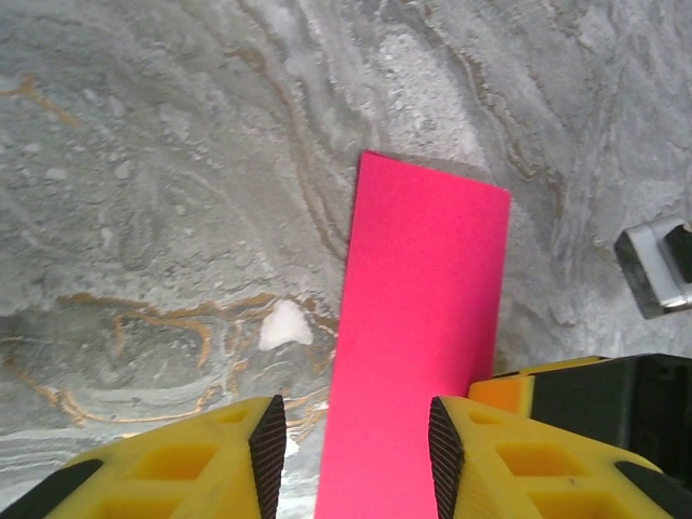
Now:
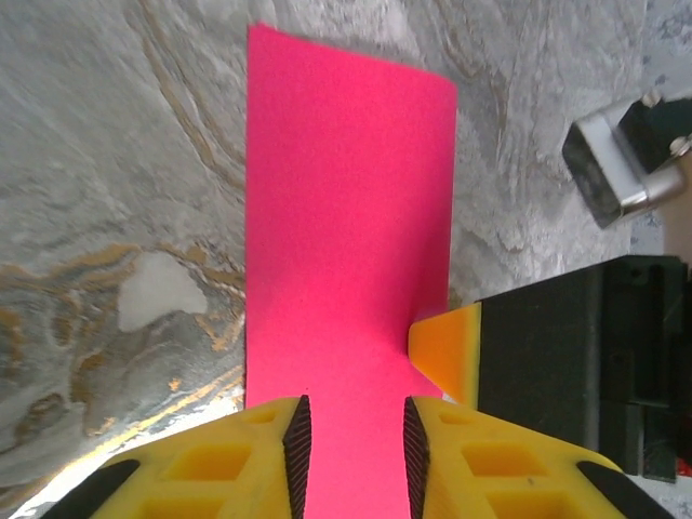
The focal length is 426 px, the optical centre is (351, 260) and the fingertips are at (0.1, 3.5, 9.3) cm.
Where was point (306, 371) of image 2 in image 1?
[375, 401]
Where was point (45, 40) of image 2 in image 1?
[248, 172]
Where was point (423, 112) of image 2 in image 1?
[481, 212]
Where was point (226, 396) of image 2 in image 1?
[316, 407]
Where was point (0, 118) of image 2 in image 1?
[219, 215]
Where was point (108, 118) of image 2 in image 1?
[272, 214]
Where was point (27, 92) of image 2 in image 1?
[234, 200]
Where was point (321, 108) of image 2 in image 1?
[405, 207]
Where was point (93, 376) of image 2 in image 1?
[240, 376]
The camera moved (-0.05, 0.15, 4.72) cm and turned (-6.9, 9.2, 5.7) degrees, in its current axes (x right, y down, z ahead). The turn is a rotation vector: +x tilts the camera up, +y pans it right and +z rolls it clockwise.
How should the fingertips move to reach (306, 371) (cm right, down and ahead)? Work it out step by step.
Same point in image 1: (375, 401)
Lens distortion: small
Corrected for the turn = (375, 401) rotated by (6.9, -9.2, -5.7) degrees = (318, 347)
Shift in y = 347 - 371 = -24 px
Pixels from centre = 347 - 260 = 87 px
Depth = (focal length * move down - pixels from centre * move ahead) / shift = (426 * 0.15 - 87 * 4.72) / (-24) = (63.9 - 410.64) / (-24) = -346.74 / (-24) = 14.4 cm
Right of the camera = (x - centre x) * depth / focal length = (306 - 351) * 14.4 / 426 = -1.5 cm
Down from the camera = (y - centre y) * depth / focal length = (371 - 260) * 14.4 / 426 = 3.8 cm
From the fingertips = (right, down, depth) - fingertips = (-1.5, 3.8, 14.4) - (0.1, 3.5, 9.3) = (-1.6, 0.3, 5.1) cm
Between the fingers? no
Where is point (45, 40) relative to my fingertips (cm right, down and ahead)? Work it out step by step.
Same point in image 1: (248, 172)
Lens distortion: small
Corrected for the turn = (248, 172) rotated by (6.9, -9.2, -5.7) degrees = (155, 126)
Shift in x = 155 - 45 = 110 px
Pixels from centre = 155 - 351 = -196 px
Depth = (focal length * move right - pixels from centre * move ahead) / shift = (426 * (-0.05) - (-196) * 4.72) / 110 = (-21.3 - (-925.12)) / 110 = 903.82 / 110 = 8.2 cm
Right of the camera = (x - centre x) * depth / focal length = (45 - 351) * 8.2 / 426 = -5.9 cm
Down from the camera = (y - centre y) * depth / focal length = (40 - 260) * 8.2 / 426 = -4.2 cm
From the fingertips = (right, down, depth) - fingertips = (-5.9, -4.2, 8.2) - (0.1, 3.5, 9.3) = (-6.0, -7.7, -1.1) cm
Between the fingers? no
